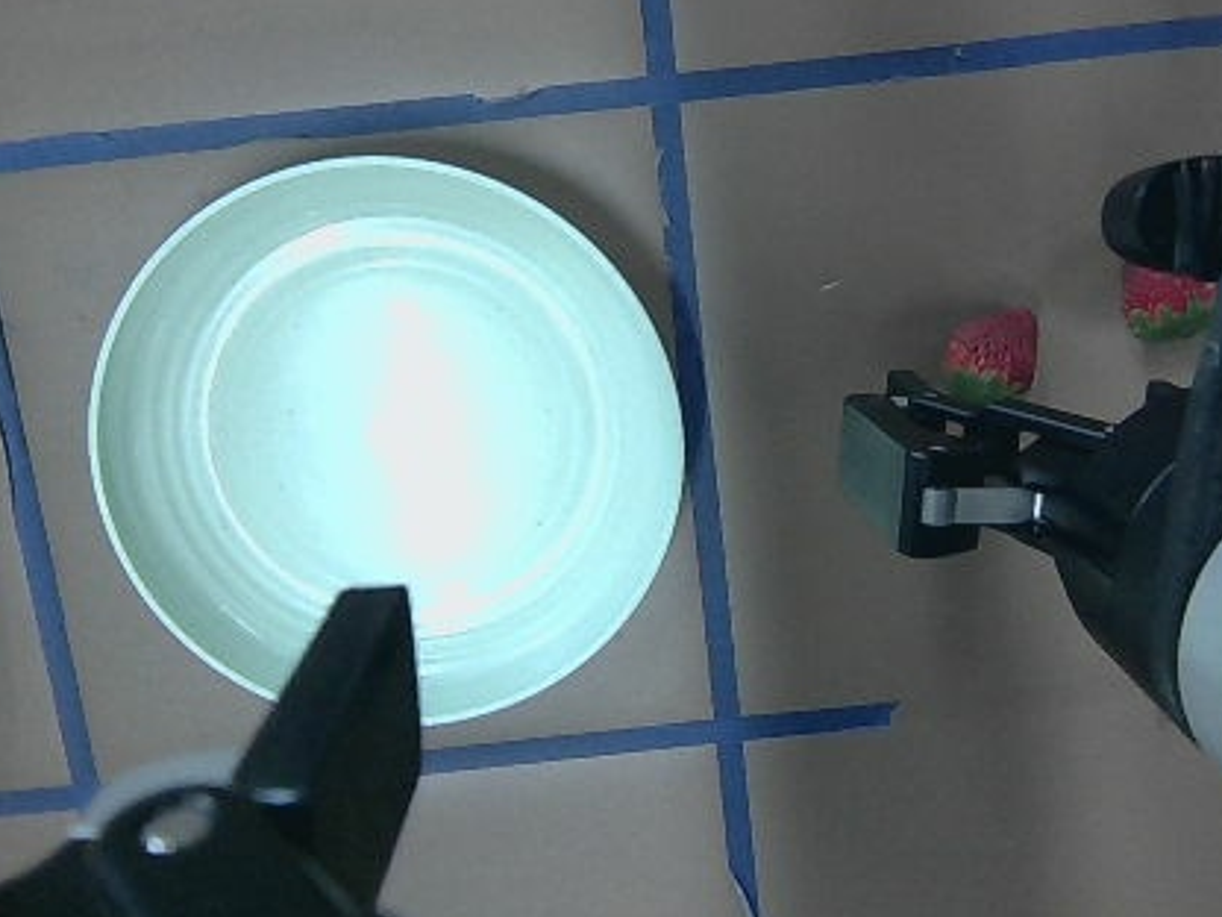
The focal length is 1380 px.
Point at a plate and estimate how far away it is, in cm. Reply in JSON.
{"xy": [380, 371], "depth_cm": 46.9}
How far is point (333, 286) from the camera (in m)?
0.462
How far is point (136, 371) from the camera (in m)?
0.458
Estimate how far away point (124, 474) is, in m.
0.464
